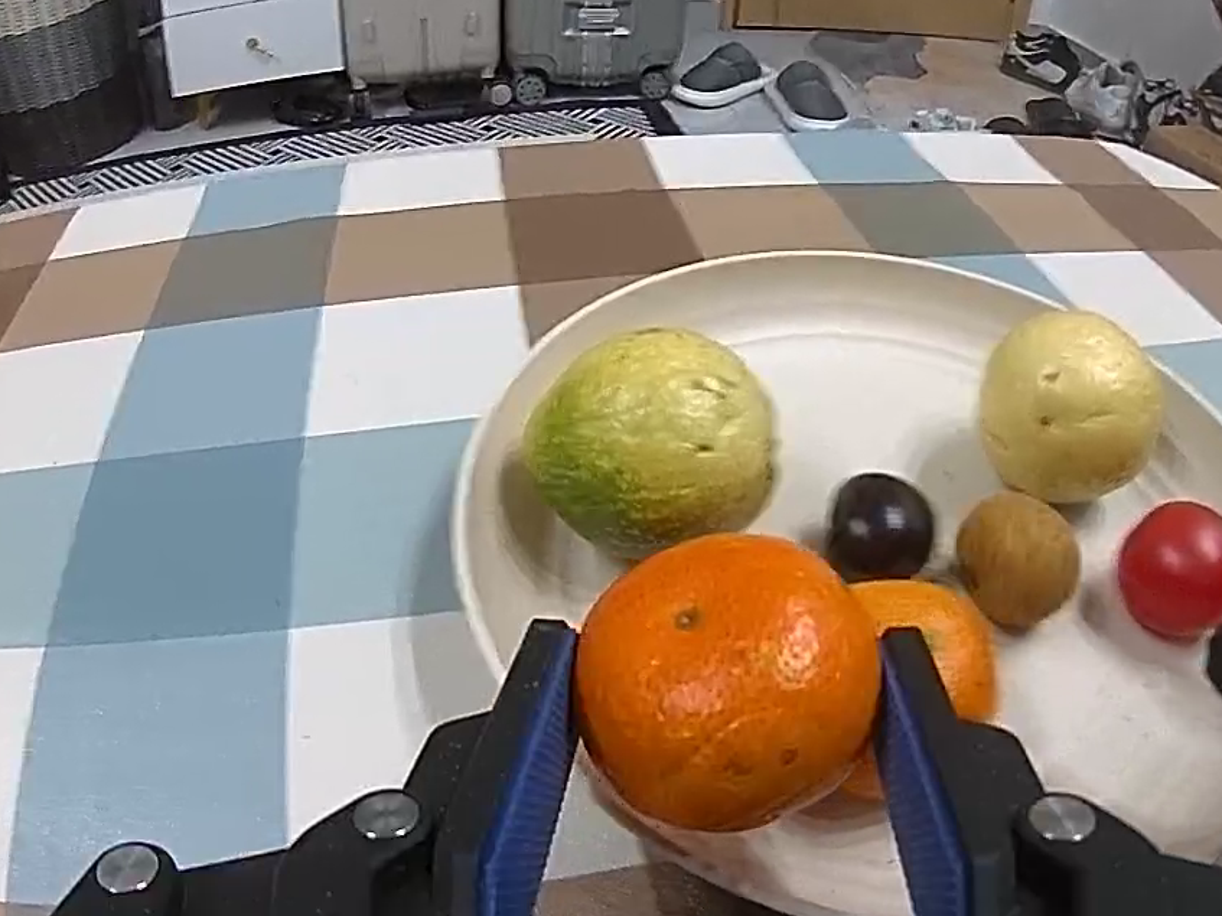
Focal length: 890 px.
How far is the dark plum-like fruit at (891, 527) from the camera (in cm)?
19.3
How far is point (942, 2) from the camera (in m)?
2.215
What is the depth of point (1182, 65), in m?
1.816
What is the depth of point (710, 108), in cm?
162.5
